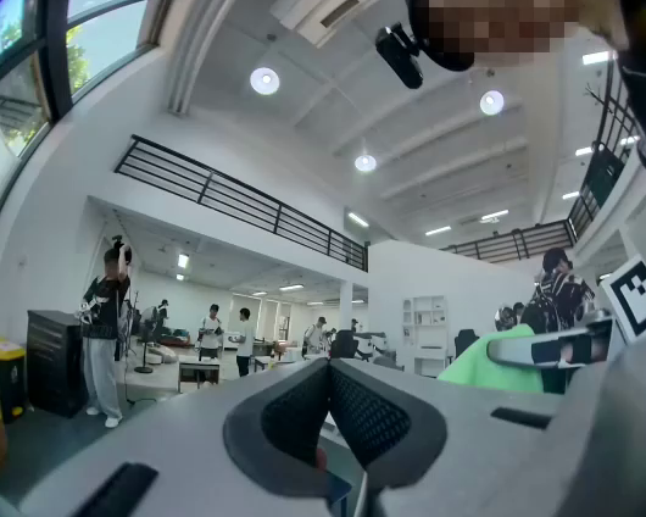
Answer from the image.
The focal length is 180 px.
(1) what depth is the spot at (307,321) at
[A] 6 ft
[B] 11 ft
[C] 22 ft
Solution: [C]
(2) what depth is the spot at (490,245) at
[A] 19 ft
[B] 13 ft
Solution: [B]
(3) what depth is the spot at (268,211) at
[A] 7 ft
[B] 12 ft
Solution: [B]
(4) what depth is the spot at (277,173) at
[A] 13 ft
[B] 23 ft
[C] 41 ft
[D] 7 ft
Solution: [A]
